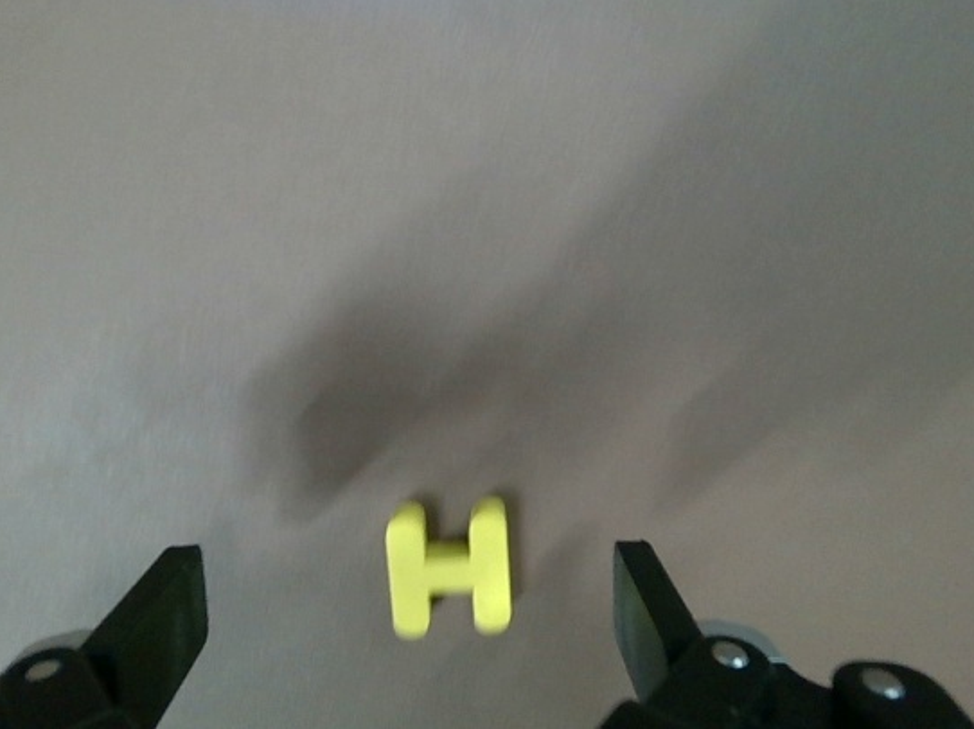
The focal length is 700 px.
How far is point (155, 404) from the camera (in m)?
0.173
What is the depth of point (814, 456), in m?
0.175
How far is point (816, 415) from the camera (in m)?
0.173
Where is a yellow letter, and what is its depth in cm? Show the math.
Position in the image: (426, 571)
Opposite edges: (389, 572), (508, 564)
Size in pixels = √((508 − 389)² + (572 − 564)²) = 119 px
Physical size ≈ 2.9 cm
Depth = focal length × physical size ÷ size in pixels = 700 × 2.9 ÷ 119 = 17.1 cm
